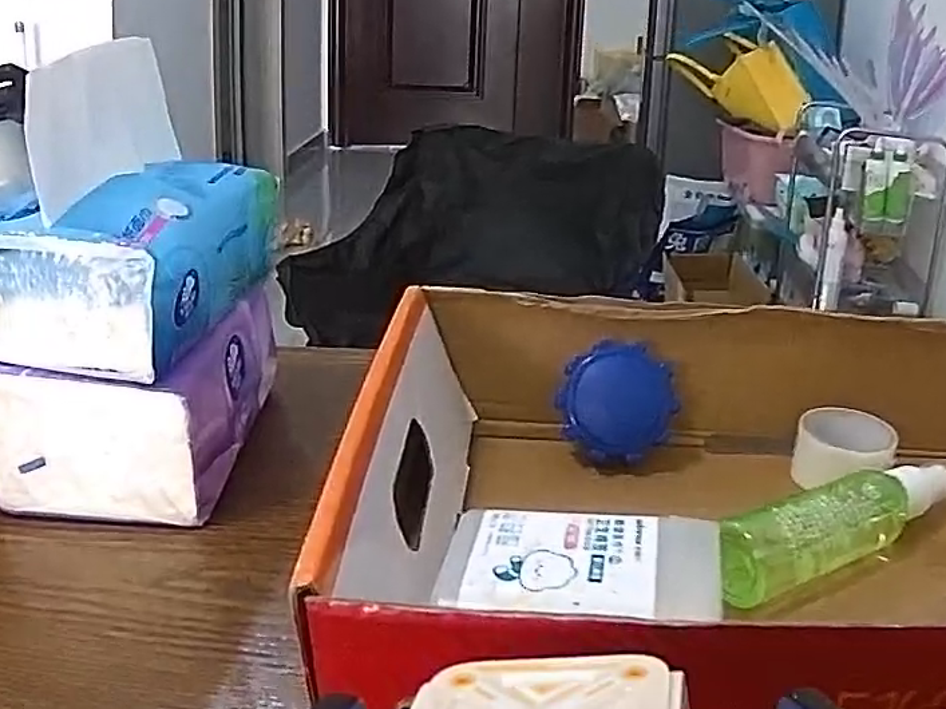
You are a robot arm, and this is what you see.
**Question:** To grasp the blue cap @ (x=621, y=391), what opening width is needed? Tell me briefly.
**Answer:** Something like 51 millimeters.

